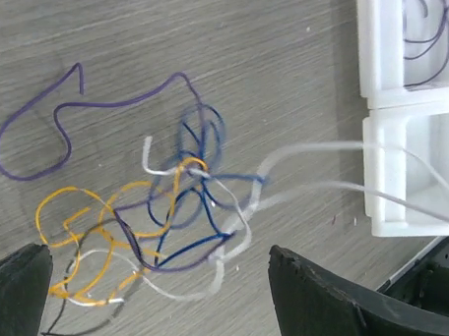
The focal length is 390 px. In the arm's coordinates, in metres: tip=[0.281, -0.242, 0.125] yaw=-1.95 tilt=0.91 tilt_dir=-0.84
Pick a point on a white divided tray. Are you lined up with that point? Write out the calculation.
White divided tray: pixel (384, 15)
Going straight down, the gripper lands at: (73, 221)
Error right in the image ≈ 0.248 m
Error up in the image ≈ 0.160 m
Image right, in the arm's axes = (cos(yaw), sin(yaw)) = (cos(-1.95), sin(-1.95)) = (-0.370, -0.929)
Image up, in the arm's axes = (-sin(yaw), cos(yaw)) = (0.929, -0.370)
Move = error right * image right + error up * image up = 0.248 * (-0.370, -0.929) + 0.160 * (0.929, -0.370) = (0.057, -0.290) m
New position = tip + move = (0.281, -0.242) + (0.057, -0.290) = (0.338, -0.532) m
Distance to move = sqrt(0.057^2 + (-0.290)^2) = 0.296 m
Lined up (within 0.02 m)? 0.296 >= 0.02, so no
